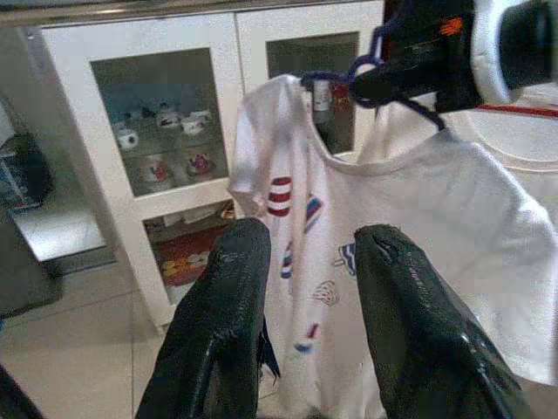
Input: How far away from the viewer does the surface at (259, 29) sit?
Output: 73.1 cm
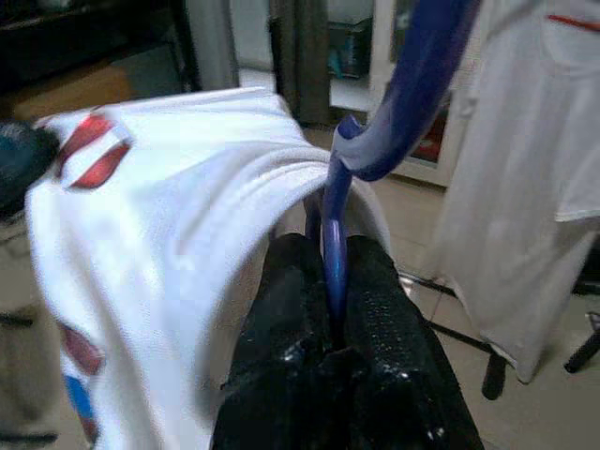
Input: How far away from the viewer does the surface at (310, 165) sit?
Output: 10.2 cm
